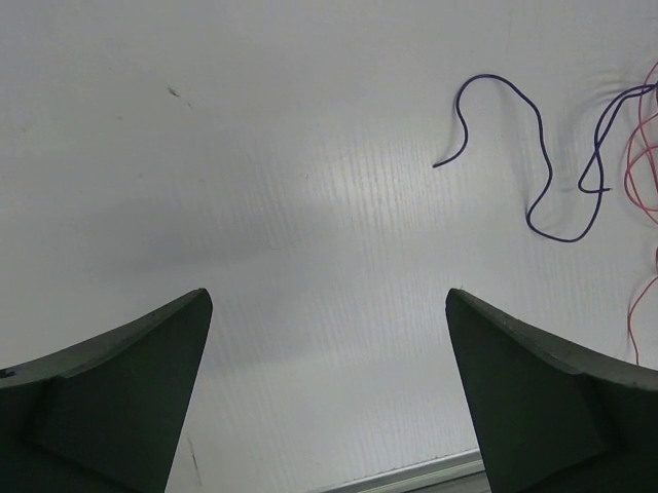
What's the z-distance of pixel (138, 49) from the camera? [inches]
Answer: 8.8 inches from the camera.
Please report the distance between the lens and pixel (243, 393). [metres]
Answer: 0.265 metres or so.
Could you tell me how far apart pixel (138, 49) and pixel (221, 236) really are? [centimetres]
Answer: It's about 11.4 centimetres.
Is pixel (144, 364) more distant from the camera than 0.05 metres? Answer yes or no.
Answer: yes
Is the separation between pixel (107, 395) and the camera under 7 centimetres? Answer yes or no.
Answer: no
